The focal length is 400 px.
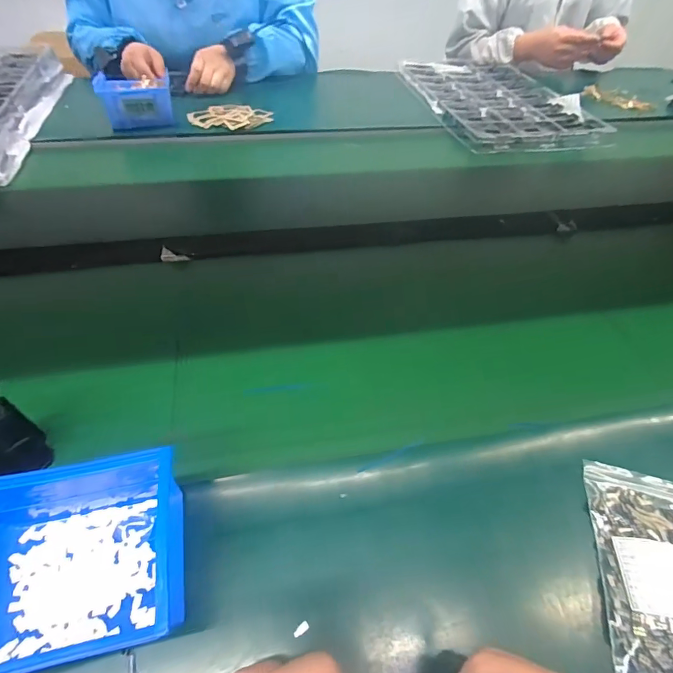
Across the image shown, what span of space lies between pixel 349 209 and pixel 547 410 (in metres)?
0.559

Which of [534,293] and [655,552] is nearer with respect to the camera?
[655,552]

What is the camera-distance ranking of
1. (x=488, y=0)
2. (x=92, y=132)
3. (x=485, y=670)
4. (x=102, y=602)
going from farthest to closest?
1. (x=488, y=0)
2. (x=92, y=132)
3. (x=102, y=602)
4. (x=485, y=670)

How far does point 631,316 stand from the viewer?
65.2 cm

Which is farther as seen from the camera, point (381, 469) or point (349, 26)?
point (349, 26)

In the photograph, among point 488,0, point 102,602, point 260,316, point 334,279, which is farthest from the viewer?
point 488,0

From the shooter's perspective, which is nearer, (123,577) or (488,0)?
(123,577)

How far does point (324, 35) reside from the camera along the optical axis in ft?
6.951

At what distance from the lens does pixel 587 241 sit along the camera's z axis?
1.990 ft

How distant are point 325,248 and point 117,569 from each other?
18.71 inches

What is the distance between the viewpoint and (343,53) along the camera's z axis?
2.143 m

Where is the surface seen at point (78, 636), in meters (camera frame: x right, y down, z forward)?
(-0.168, 0.196, 0.263)

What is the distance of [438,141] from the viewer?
0.792 metres

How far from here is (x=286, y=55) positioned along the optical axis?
3.039 ft

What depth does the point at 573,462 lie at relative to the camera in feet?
1.158

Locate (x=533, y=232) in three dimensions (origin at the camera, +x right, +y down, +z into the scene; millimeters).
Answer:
(298, -157, 612)

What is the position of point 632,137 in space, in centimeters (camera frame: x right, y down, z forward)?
(83.7, -56.4, 114.7)

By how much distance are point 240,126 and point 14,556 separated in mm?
709

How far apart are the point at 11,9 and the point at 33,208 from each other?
1039 millimetres

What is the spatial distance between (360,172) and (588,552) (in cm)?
74.4

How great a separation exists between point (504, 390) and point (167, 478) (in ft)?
2.068

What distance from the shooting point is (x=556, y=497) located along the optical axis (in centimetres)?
33.8

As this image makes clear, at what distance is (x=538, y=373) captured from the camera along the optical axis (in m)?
0.716
